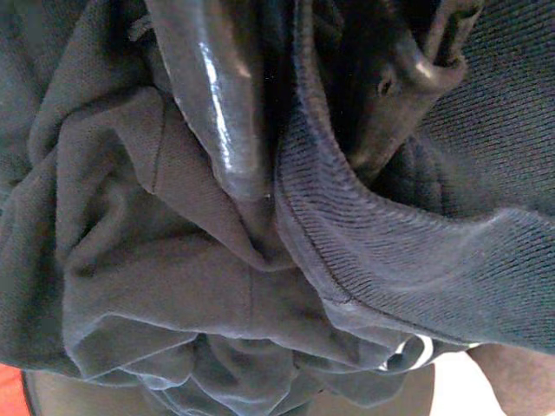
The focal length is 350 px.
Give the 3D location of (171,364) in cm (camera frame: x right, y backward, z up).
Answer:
(-4.8, -15.5, -6.8)

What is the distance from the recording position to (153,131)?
9.6cm

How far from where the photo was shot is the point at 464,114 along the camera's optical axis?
0.073 metres

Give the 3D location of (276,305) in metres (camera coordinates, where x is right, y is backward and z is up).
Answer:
(-0.001, -0.139, -0.037)

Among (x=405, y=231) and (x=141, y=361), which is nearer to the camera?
(x=405, y=231)

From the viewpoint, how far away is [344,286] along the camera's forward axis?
0.280ft

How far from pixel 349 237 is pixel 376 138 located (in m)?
0.021

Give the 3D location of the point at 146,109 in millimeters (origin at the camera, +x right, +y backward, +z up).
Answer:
(-37, -95, 28)

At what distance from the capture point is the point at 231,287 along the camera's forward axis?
0.129 m

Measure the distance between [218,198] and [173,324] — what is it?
51 millimetres

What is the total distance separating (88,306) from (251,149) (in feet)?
0.273

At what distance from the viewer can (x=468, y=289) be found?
8.4 cm

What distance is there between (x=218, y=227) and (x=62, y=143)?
49 mm

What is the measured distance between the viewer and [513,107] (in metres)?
0.072

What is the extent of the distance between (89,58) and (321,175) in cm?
7.3

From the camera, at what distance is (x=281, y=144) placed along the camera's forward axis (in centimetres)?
6.5

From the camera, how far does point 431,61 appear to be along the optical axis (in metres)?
0.062

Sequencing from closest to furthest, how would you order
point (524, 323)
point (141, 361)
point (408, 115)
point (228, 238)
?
1. point (408, 115)
2. point (524, 323)
3. point (228, 238)
4. point (141, 361)

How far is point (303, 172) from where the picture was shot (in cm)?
6.6

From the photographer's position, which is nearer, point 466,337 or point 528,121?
point 528,121

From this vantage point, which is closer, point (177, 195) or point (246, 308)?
point (177, 195)

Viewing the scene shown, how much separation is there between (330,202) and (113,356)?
0.371 feet

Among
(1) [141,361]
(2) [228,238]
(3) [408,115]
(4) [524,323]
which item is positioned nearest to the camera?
(3) [408,115]
